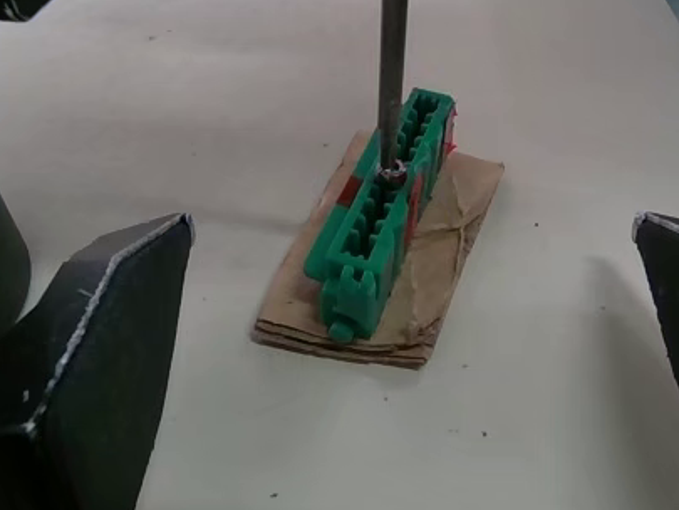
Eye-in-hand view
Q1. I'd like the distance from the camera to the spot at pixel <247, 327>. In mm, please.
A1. About 102mm

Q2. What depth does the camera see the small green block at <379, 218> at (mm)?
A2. About 104mm

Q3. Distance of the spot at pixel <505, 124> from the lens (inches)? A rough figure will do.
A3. About 5in

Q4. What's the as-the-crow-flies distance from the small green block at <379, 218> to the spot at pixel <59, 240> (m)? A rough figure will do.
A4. About 0.05m

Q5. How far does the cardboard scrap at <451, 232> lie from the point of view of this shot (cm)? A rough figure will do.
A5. About 11cm

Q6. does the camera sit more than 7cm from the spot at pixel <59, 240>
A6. Yep

